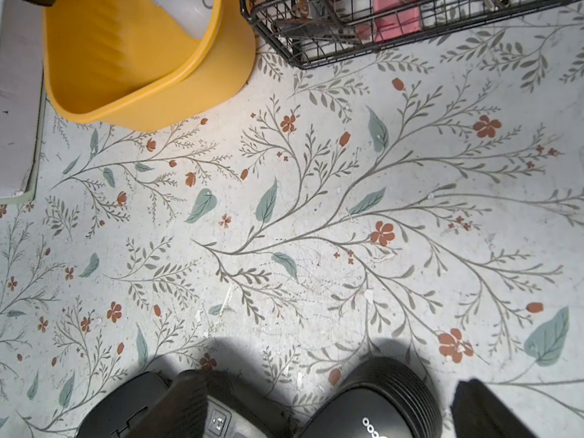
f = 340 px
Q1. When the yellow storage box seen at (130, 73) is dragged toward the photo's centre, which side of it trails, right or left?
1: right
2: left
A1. 2: left

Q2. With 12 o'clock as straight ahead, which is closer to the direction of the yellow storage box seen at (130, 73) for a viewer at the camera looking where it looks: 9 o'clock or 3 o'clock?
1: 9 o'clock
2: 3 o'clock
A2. 1: 9 o'clock

